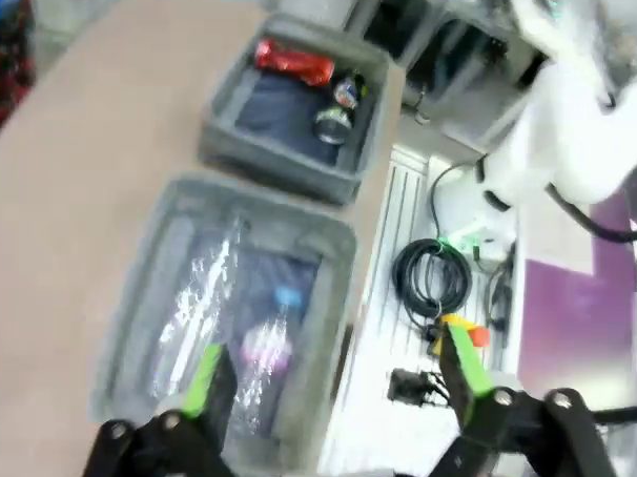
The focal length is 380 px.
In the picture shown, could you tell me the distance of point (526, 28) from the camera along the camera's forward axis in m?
1.398

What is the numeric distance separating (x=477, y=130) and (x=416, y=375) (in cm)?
183.2

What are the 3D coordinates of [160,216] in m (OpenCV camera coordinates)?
(-0.164, -0.023, 0.373)

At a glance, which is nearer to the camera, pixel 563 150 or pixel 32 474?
pixel 32 474

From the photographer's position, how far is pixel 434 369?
65.3 centimetres

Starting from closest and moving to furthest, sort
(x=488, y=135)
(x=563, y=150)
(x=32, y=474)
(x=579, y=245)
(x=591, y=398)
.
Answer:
(x=32, y=474) → (x=563, y=150) → (x=591, y=398) → (x=579, y=245) → (x=488, y=135)

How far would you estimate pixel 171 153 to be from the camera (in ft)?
1.618

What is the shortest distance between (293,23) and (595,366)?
3.198 feet

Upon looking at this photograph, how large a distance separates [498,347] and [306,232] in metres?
0.516

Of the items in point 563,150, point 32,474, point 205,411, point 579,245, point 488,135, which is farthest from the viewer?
point 488,135

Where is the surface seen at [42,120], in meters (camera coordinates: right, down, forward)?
(-0.410, -0.177, 0.444)

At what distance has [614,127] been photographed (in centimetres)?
39.8

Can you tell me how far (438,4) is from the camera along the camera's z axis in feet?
4.251

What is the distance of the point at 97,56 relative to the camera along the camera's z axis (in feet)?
1.681

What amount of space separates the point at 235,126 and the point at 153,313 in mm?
286

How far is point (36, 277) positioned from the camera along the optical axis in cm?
37.4

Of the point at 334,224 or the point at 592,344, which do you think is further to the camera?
the point at 592,344

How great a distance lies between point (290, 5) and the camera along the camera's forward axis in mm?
1575

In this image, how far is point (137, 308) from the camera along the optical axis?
377mm

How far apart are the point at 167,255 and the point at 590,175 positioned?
0.578 m

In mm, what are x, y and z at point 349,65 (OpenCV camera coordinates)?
(53, -300, 615)

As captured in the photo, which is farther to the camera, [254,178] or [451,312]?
[451,312]

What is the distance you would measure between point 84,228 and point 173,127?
0.634ft
